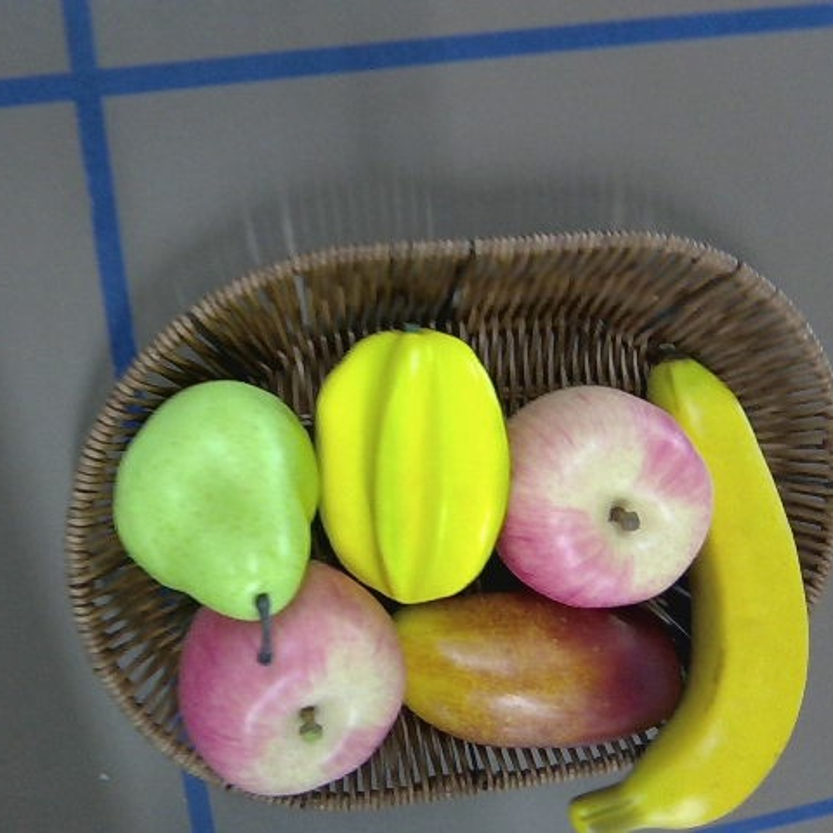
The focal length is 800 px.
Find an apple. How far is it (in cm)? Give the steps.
Pixel: (282, 728)
Edges: (185, 728), (396, 641)
Size in the image = √((396 - 185)² + (728 - 641)²) = 228 px
Physical size ≈ 8.1 cm
Distance = focal length × physical size / size in the image = 800 × 8.1 / 228 = 28.4 cm
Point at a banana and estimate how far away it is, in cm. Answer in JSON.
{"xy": [728, 729], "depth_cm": 29.8}
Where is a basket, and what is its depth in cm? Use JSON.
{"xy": [559, 311], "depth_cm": 32.0}
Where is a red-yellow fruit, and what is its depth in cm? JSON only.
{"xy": [509, 669], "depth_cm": 29.9}
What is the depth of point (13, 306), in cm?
31.0
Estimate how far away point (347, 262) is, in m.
0.281
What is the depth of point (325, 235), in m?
0.321
